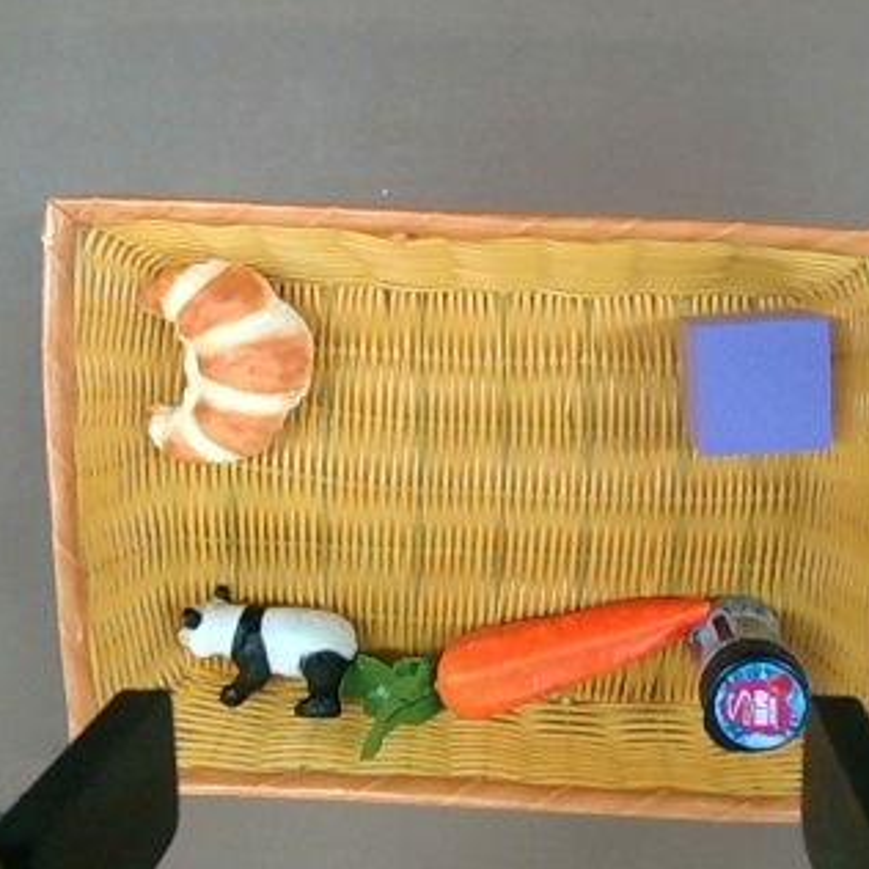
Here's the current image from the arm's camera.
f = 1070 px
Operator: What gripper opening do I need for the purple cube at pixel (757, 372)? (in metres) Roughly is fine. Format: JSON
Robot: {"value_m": 0.07}
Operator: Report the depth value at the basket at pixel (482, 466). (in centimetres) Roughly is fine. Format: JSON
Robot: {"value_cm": 55}
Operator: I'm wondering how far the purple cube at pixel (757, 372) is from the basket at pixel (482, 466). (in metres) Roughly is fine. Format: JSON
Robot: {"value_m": 0.15}
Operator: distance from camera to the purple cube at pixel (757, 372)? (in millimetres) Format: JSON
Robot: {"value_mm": 479}
